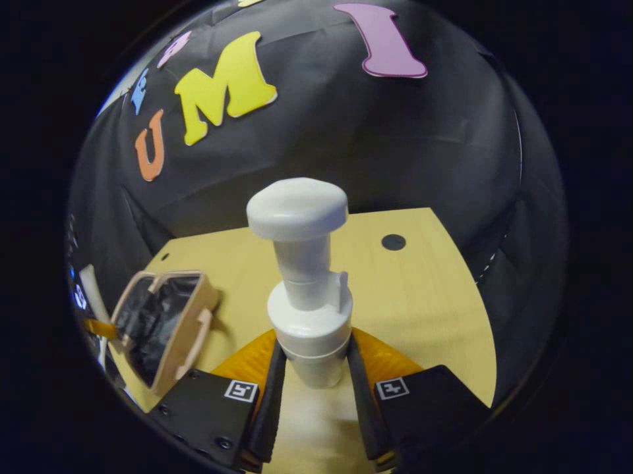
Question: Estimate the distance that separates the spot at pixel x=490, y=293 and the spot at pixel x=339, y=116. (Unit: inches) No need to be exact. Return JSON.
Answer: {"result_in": 38}

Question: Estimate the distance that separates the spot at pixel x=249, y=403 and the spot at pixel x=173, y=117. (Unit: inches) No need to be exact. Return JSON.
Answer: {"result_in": 31}

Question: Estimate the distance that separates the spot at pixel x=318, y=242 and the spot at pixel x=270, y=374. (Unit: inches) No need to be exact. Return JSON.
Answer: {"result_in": 3}

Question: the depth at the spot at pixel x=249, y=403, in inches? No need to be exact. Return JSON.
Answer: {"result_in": 2}

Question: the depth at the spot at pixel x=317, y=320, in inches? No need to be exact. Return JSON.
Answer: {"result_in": 4}

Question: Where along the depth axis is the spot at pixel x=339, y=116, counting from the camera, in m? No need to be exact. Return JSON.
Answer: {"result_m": 0.46}

